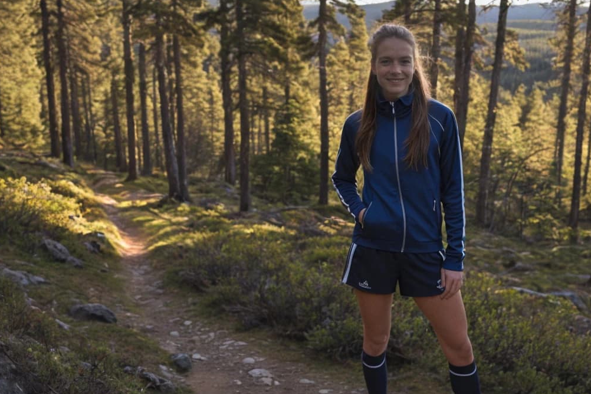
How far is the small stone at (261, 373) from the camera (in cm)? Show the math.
Endpoints: (248, 373), (271, 373)
Physical span ≈ 25.8 cm
Span in the image = 271 - 248 = 23 px
Focal length ≈ 500 px
Distance = focal length × physical span / span in the image = 500 × 25.8 / 23 = 560.9 cm
